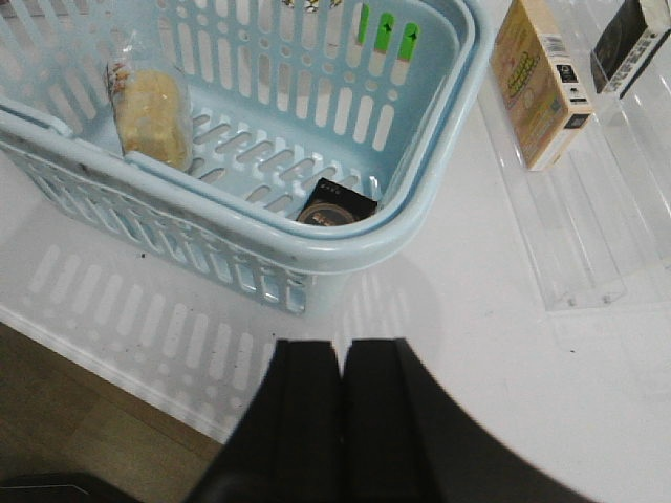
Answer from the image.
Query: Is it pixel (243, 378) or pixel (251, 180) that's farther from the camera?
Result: Pixel (251, 180).
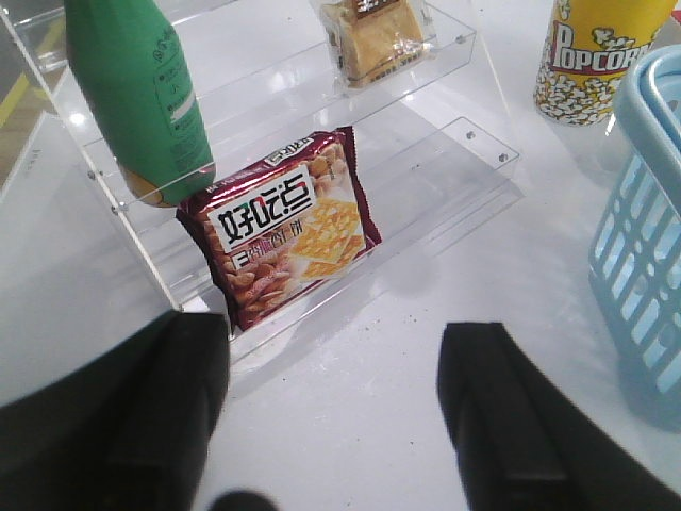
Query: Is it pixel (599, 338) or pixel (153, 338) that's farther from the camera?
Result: Pixel (599, 338).
